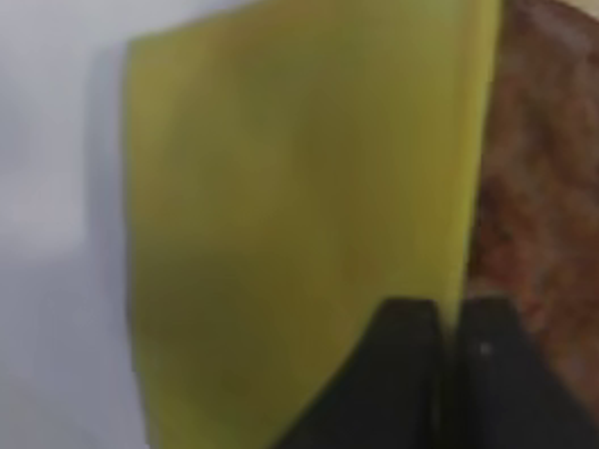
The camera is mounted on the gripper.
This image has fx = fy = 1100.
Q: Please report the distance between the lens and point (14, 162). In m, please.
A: Roughly 0.220 m from the viewpoint.
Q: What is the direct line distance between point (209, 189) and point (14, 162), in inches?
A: I'd say 1.8 in.
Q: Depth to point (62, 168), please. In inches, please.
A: 8.6 in.
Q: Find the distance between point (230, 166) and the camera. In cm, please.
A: Maybe 19.3 cm.
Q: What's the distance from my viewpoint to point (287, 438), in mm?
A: The camera is 89 mm from point (287, 438).
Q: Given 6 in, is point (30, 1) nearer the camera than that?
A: Nope.
